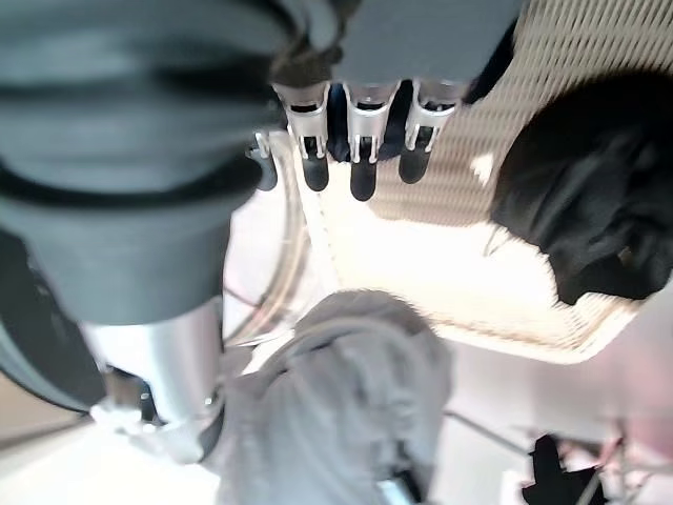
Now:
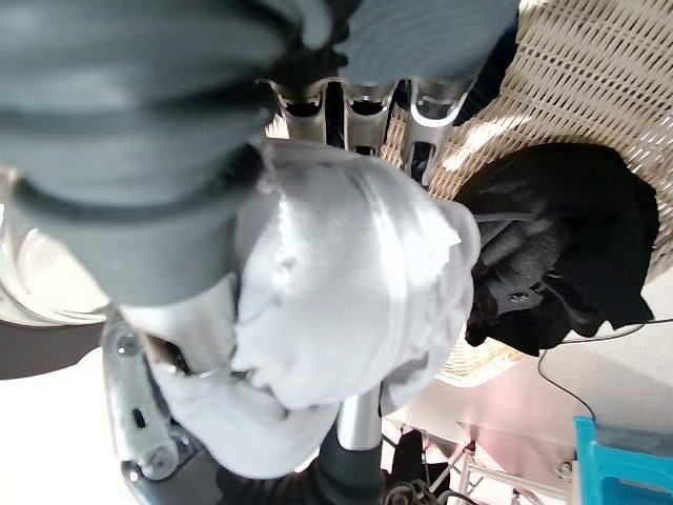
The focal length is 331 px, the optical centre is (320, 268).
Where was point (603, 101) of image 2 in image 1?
[628, 27]
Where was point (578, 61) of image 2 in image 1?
[585, 1]
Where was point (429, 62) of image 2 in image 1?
on the gripper
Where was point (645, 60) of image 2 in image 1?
out of view
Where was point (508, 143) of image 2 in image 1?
[542, 99]
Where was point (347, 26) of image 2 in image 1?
on the gripper
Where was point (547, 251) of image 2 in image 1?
[610, 190]
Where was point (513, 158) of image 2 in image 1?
[551, 110]
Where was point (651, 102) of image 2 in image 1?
out of view
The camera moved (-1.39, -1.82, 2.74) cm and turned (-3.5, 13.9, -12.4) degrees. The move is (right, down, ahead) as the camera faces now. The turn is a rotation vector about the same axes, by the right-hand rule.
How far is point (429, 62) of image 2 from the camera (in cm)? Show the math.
In image 1: it moves with the camera, so can't triangulate
Depth by eye ~ 7.6 cm
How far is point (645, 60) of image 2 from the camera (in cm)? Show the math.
In image 1: out of view, so can't triangulate
Depth by eye ~ 19.1 cm
